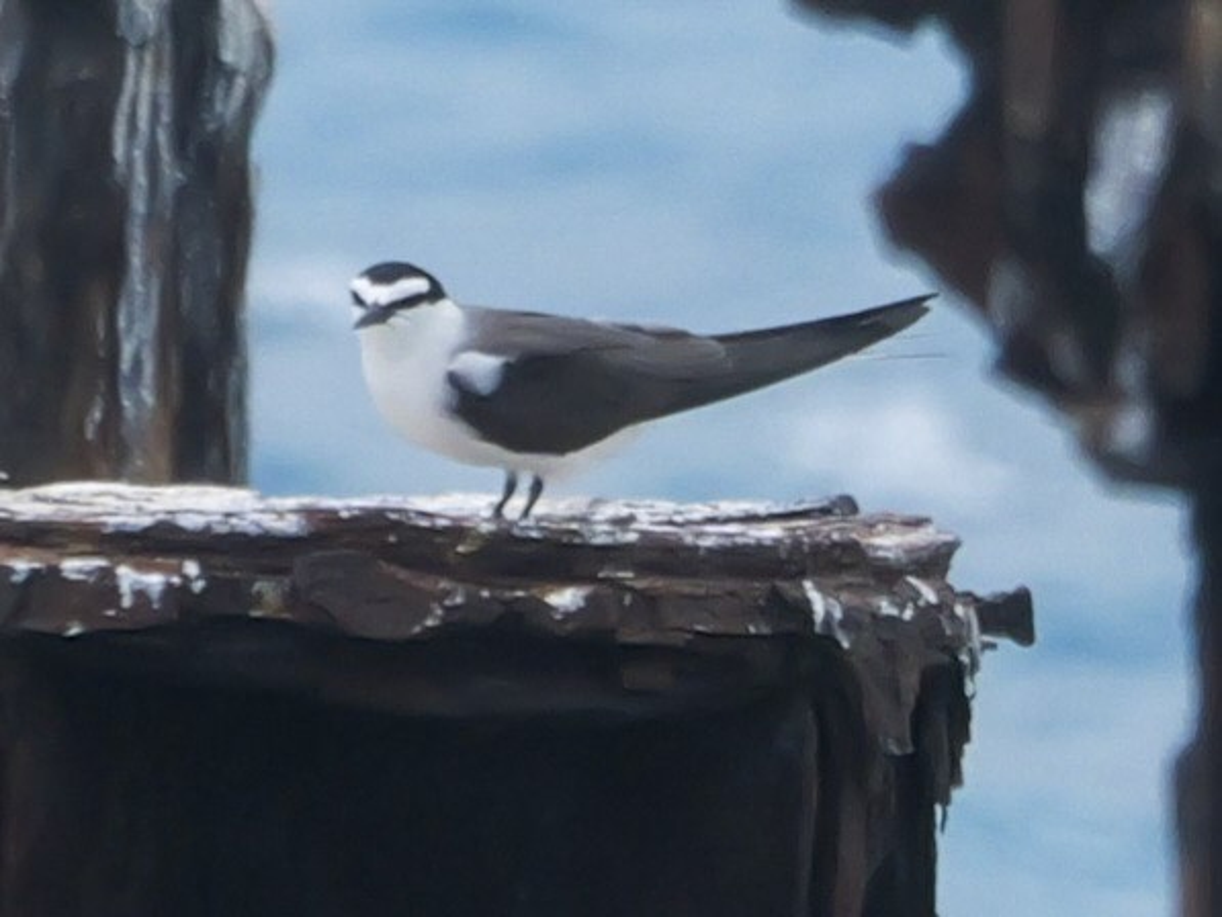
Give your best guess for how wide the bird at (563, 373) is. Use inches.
4.2 inches
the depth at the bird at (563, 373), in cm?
204.2 centimetres
